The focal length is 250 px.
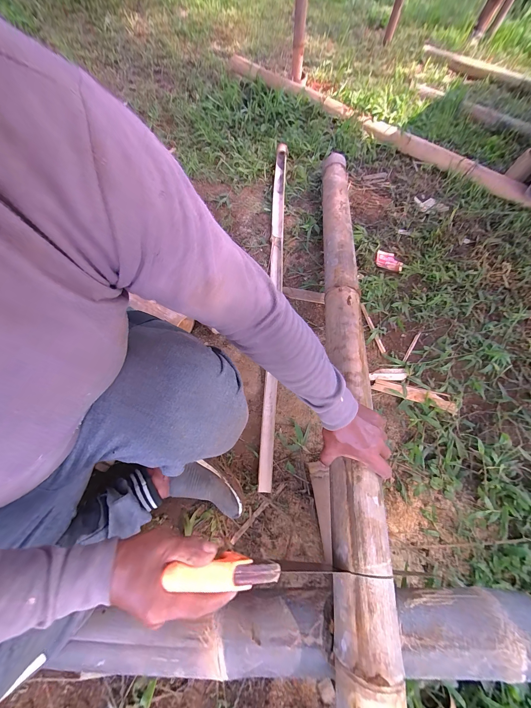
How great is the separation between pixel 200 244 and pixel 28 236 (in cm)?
11.1

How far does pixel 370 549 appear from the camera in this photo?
36.0cm

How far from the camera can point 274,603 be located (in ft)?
1.316

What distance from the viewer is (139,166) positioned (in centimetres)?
15.7

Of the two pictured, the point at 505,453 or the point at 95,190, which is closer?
the point at 95,190

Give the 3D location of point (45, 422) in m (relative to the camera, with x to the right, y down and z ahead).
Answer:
(-0.188, 0.059, 0.213)

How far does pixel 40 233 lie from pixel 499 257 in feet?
3.953

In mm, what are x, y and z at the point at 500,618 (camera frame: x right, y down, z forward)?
(353, 398, 375)

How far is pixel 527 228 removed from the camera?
3.089ft

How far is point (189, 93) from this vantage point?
1.344 m

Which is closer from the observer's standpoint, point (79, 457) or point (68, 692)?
point (79, 457)

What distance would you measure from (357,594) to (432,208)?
119.5 cm

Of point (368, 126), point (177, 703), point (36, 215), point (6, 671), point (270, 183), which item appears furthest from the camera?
point (368, 126)

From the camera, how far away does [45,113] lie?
12.5cm

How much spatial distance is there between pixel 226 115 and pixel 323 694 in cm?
192.1

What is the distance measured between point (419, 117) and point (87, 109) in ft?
5.634

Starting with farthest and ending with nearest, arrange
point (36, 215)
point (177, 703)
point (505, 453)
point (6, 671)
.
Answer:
1. point (505, 453)
2. point (177, 703)
3. point (6, 671)
4. point (36, 215)

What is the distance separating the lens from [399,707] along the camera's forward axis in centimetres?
29.7

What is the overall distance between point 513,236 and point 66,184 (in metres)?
1.325

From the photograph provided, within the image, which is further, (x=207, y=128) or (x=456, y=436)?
(x=207, y=128)

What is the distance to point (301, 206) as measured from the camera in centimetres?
93.9

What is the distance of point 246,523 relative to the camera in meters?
0.542

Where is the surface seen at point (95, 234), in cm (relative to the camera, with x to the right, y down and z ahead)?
(-10.4, -7.3, 15.2)
